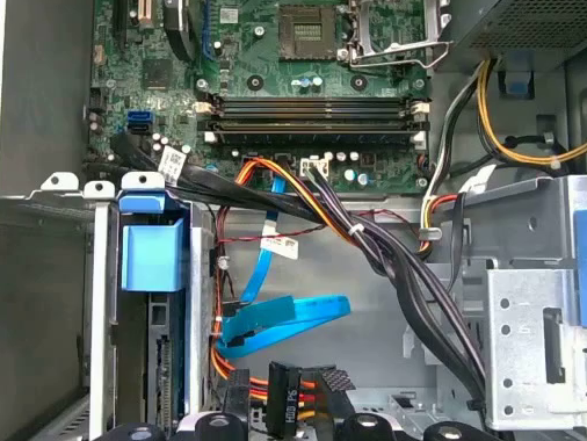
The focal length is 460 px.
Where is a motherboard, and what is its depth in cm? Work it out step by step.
Location: (225, 28)
Edges: (93, 62), (415, 62)
Size in the image = 415 − 93 = 322 px
Real size ≈ 22.9 cm
Depth = focal length × real size / size in the image = 460 × 22.9 / 322 = 32.7 cm
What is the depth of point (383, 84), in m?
0.332
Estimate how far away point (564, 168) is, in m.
0.285
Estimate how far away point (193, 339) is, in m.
0.193
